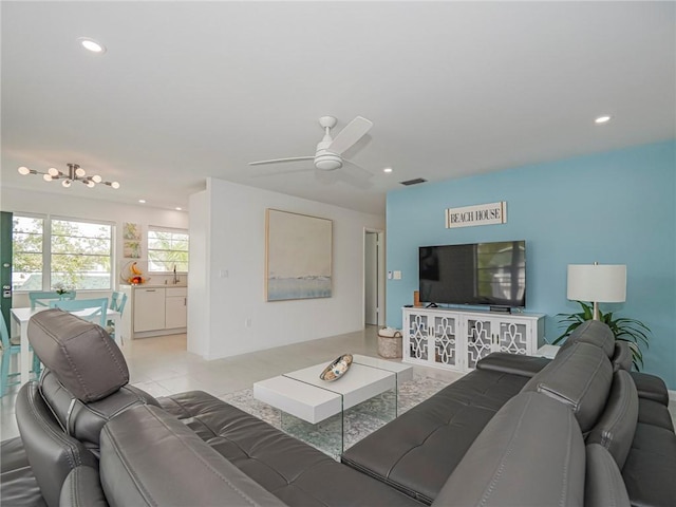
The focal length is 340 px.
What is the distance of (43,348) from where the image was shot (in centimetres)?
118

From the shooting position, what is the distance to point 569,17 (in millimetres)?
1734

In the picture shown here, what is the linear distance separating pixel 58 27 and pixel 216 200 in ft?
9.65

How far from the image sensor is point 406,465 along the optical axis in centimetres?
136

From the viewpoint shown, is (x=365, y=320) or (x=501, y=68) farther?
(x=365, y=320)

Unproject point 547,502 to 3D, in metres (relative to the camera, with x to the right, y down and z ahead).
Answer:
(0.34, 0.40, 0.55)

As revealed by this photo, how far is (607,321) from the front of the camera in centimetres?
314

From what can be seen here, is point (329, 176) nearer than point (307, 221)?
Yes

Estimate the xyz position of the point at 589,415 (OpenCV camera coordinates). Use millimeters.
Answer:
(808, 520, 1099)

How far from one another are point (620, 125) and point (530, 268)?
5.65ft

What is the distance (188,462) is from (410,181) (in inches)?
179

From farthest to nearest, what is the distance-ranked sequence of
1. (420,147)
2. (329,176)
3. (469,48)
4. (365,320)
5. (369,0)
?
(365,320)
(329,176)
(420,147)
(469,48)
(369,0)

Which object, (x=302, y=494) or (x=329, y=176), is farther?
(x=329, y=176)

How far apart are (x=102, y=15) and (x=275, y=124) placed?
1414 millimetres

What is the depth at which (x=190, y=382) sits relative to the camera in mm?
3662

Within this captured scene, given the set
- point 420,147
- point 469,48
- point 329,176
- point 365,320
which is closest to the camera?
point 469,48

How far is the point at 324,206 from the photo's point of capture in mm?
6281

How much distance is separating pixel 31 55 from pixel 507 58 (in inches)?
112

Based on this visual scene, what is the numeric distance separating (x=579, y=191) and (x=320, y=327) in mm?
4268

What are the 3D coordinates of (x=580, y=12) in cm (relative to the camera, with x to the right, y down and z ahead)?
(120, -120, 170)

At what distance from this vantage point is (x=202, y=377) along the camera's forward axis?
383 centimetres

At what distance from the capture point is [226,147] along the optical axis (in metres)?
3.53

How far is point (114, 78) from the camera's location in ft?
7.50
